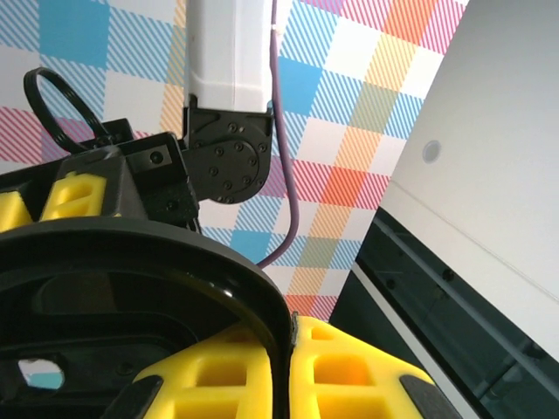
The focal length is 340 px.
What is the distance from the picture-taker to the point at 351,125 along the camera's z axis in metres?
0.672

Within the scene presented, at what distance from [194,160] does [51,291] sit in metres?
0.146

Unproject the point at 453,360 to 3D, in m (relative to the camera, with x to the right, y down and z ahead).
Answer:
(1.097, 0.925, 2.092)

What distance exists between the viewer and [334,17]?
1.849ft

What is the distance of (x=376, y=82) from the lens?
25.25 inches

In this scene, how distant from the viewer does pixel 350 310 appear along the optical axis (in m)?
2.911

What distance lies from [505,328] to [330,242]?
1587 mm

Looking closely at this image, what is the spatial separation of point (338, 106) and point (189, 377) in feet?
2.091

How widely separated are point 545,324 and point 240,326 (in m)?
1.928

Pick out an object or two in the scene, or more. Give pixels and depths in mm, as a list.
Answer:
- lid (131, 271): 64 mm

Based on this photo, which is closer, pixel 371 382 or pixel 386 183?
pixel 371 382

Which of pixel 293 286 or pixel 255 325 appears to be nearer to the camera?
pixel 255 325

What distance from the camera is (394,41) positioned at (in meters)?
0.612

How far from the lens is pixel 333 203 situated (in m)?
0.756

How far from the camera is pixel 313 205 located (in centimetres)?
74.2

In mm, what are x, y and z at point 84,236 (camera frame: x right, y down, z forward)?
(-35, 5, 63)

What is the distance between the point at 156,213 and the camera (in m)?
0.163

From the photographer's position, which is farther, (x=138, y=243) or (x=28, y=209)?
(x=28, y=209)
